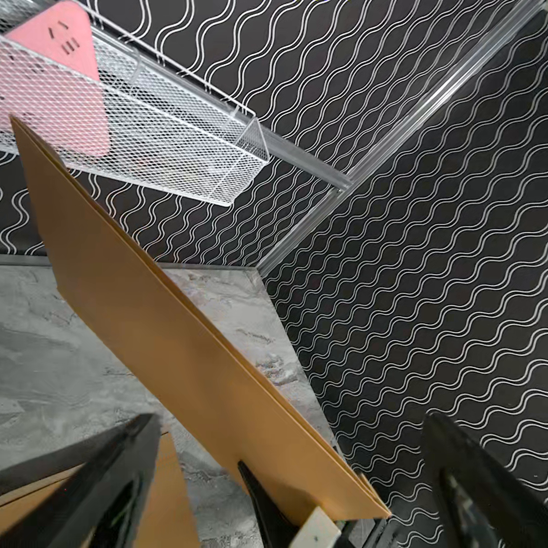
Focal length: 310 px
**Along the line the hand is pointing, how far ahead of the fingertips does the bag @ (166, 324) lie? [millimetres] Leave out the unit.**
96

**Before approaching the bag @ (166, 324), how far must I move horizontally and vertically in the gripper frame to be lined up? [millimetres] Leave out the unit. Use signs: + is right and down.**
(-82, 36)

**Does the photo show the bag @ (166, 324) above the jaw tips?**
yes

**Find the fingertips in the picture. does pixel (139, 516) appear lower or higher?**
lower

